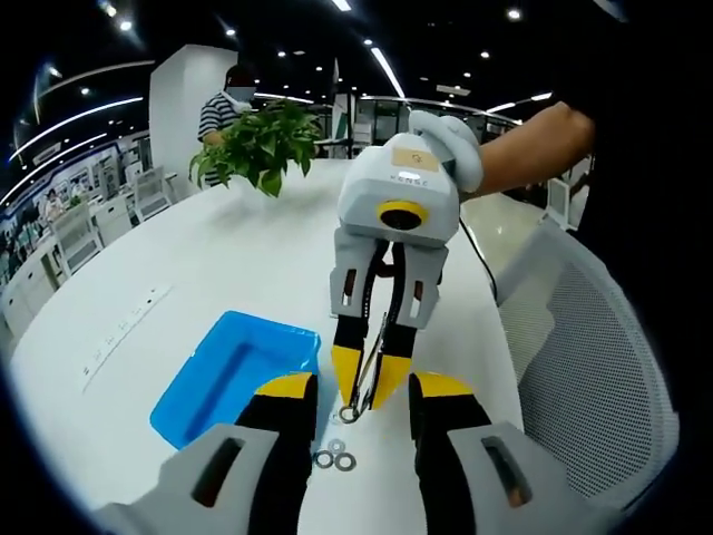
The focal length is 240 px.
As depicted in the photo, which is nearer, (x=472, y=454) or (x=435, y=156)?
(x=472, y=454)

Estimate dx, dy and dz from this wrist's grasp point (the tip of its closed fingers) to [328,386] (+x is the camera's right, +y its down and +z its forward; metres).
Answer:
(-0.039, 0.067, 0.114)

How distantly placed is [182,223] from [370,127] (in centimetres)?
584.1

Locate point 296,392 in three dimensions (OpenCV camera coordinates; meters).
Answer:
(-0.027, 0.052, 0.086)

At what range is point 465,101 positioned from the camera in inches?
168.80

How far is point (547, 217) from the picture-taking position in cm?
178.2

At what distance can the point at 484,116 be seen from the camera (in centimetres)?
437.2

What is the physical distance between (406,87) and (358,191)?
6.053 m

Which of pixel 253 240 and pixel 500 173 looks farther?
pixel 253 240

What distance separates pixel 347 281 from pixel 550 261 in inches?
13.09

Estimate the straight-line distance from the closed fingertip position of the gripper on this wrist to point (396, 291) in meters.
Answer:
0.075

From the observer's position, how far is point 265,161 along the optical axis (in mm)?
537

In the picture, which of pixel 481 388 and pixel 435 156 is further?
pixel 481 388

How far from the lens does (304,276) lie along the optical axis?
39.7cm

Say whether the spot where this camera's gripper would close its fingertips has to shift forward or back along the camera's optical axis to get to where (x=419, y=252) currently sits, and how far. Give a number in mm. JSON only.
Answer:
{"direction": "forward", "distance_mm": 52}

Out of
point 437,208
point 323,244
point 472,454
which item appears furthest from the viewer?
point 323,244

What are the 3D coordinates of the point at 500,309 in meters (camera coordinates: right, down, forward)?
(0.247, 0.071, 0.362)

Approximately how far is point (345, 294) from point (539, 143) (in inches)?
10.69

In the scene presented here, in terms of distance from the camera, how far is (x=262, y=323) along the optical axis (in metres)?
0.236

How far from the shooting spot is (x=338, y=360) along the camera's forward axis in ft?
0.512

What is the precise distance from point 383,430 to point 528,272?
1.089 ft

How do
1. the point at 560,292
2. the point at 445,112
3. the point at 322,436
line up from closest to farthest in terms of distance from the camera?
the point at 322,436
the point at 560,292
the point at 445,112

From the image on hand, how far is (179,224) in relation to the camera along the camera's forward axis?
603 mm

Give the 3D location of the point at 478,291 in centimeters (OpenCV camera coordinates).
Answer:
(20.5, 3.9, 37.6)

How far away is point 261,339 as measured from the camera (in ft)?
0.816

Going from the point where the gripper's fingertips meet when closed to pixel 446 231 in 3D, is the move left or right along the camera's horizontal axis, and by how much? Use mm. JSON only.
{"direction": "right", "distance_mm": 48}

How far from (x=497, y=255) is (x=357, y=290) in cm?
242.0
